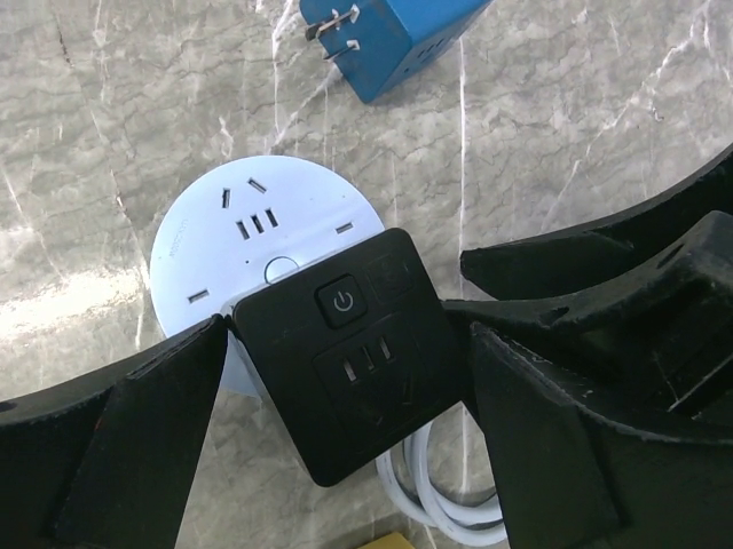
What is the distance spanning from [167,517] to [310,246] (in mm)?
109

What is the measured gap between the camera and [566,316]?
0.112 m

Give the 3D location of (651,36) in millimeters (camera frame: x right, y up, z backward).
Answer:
(203, 171, -314)

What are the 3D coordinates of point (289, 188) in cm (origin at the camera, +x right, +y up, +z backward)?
(-3.2, 3.7, -18.7)

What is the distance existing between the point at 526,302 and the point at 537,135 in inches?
6.87

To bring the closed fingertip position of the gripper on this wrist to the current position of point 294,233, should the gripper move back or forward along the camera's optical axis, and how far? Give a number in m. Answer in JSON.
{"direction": "forward", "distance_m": 0.035}

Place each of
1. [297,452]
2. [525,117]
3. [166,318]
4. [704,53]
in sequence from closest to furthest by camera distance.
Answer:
1. [297,452]
2. [166,318]
3. [525,117]
4. [704,53]

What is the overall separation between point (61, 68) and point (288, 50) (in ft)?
0.327

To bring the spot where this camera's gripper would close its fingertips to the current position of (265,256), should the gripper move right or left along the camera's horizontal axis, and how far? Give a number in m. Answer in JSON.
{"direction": "left", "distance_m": 0.034}

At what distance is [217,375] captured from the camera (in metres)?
0.141

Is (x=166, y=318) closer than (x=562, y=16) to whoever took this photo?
Yes

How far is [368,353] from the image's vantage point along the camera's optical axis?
13.2cm

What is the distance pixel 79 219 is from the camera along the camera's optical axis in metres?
0.186

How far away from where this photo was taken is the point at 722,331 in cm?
8.0

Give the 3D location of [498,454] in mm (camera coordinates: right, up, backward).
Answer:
(35, -47, -117)

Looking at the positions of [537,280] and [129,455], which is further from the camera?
[537,280]

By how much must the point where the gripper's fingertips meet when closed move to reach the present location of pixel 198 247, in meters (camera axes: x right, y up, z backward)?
(-0.058, 0.029, -0.024)

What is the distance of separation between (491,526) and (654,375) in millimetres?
188

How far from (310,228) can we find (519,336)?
0.320 feet

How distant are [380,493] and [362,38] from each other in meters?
0.216

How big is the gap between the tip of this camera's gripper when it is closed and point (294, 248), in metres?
0.051

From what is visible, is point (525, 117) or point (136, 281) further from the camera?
point (525, 117)

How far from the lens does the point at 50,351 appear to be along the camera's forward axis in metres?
0.179

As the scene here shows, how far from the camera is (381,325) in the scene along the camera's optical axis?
0.439ft

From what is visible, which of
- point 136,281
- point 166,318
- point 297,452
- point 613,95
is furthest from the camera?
point 613,95

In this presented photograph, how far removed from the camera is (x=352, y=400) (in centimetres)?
13.0

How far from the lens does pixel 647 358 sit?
0.091 meters
